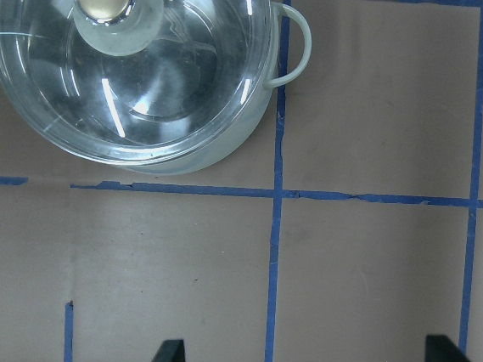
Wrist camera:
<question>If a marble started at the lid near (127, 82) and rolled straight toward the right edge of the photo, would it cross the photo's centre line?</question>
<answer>Yes.</answer>
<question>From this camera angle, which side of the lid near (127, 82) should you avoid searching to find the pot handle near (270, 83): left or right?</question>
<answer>Left.</answer>
